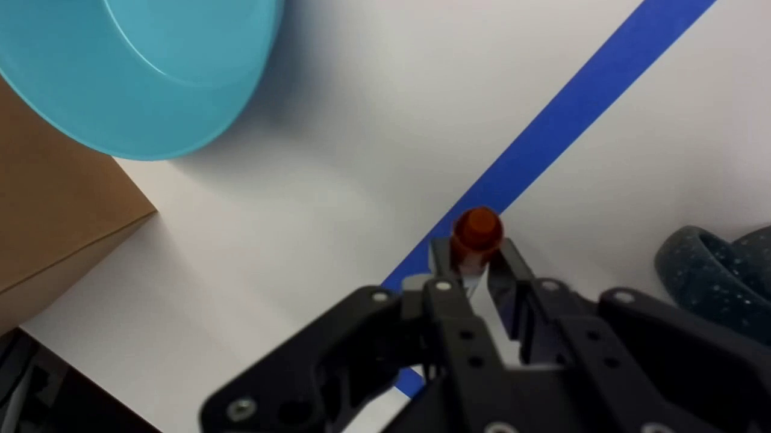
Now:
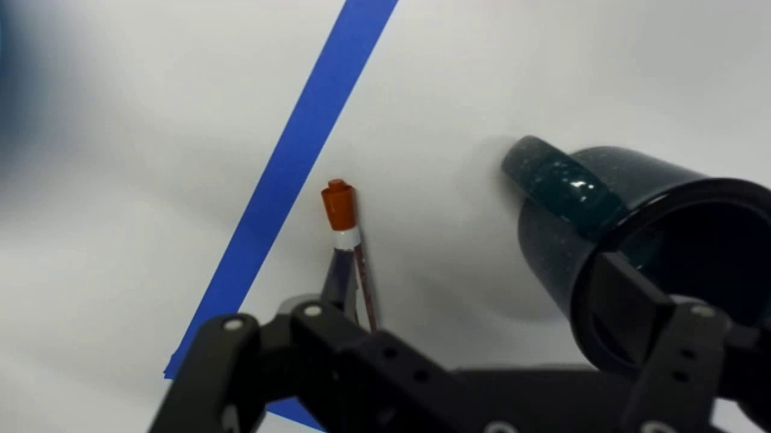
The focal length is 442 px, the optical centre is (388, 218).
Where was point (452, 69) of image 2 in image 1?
[724, 114]
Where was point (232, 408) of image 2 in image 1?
on the gripper
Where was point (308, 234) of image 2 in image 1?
hidden
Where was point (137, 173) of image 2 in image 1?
[355, 157]
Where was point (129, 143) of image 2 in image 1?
[356, 129]
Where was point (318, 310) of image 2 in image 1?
on the gripper
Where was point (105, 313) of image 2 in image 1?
[294, 270]
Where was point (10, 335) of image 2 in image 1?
[217, 267]
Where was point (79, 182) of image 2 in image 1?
[304, 154]
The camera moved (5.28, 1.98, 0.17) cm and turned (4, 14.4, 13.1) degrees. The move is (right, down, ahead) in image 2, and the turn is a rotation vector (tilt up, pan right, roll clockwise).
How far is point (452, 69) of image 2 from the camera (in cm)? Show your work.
Match in image 1: (724, 114)
Lens distortion: small
Corrected for the turn = (724, 114) rotated by (-4, -14.4, -13.1) degrees = (548, 106)
Disparity in x = 548 − 452 = 96 px
Pixels from centre = 548 − 388 = 160 px
Depth = (focal length × move right − pixels from centre × move ahead) ÷ disparity = (442 × 5.28 − 160 × 0.17) ÷ 96 = (2333.76 − 27.2) ÷ 96 = 2306.56 ÷ 96 = 24.0 cm
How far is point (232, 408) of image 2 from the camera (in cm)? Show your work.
Match in image 1: it moves with the camera, so can't triangulate
Depth by eye ≈ 8.6 cm
